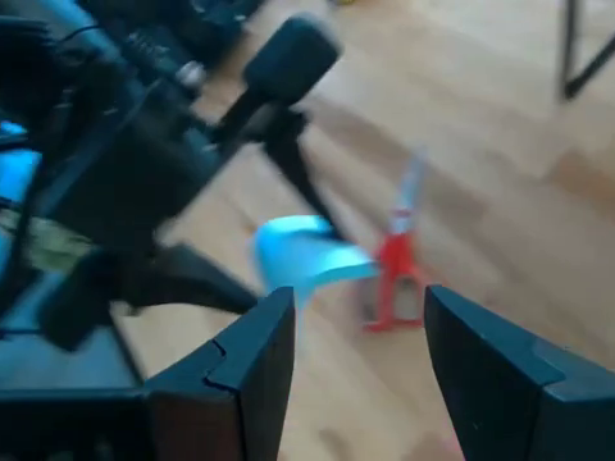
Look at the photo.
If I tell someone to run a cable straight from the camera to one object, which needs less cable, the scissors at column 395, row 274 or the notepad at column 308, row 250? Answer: the notepad
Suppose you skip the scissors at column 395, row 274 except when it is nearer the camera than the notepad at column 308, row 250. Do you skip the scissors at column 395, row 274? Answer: yes
